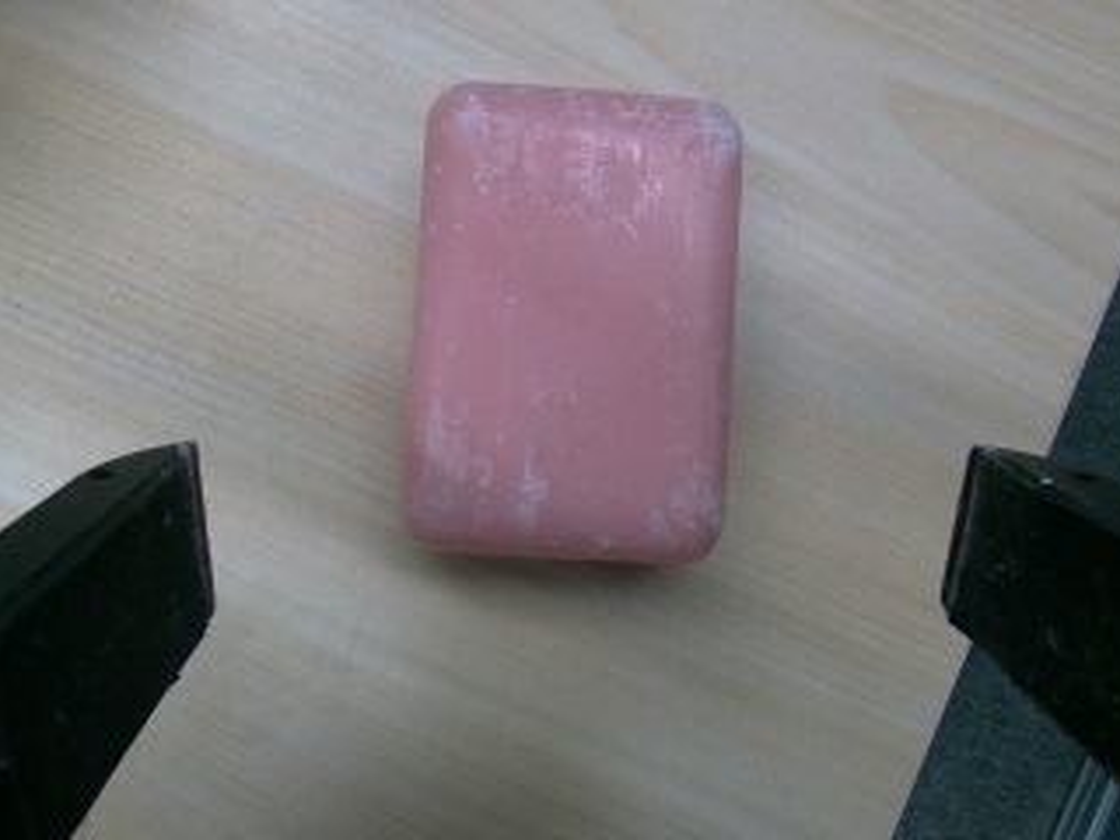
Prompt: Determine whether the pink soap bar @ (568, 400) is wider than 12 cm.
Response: No

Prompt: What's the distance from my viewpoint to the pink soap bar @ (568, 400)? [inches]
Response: Somewhere near 4.6 in.

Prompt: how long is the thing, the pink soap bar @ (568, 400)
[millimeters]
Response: About 74 mm, I think.

